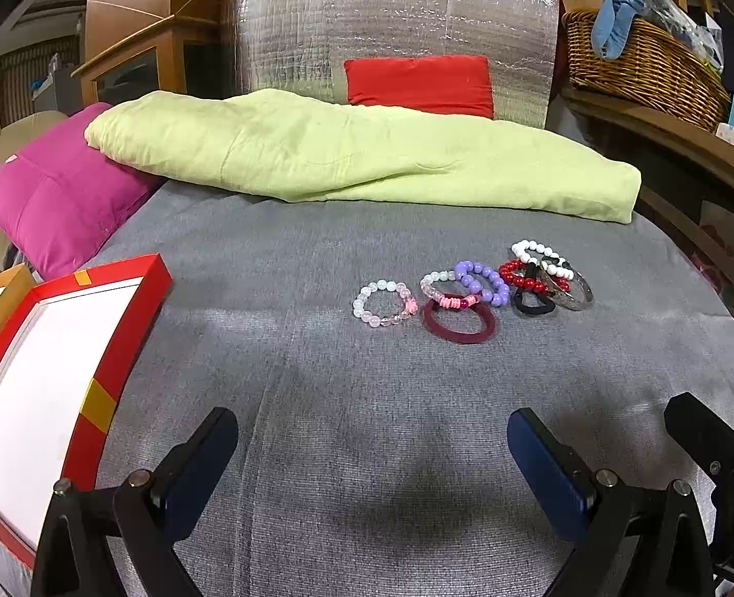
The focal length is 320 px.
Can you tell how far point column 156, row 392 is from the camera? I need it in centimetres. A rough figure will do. Maybe 17 cm.
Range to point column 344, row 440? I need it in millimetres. 155 mm, roughly.
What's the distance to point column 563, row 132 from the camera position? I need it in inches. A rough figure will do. The depth is 32 in.
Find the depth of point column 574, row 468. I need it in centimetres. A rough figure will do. It's about 6 cm away.
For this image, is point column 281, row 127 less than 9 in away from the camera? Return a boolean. False
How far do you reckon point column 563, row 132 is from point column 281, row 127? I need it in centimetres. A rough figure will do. Roughly 95 cm in a straight line.
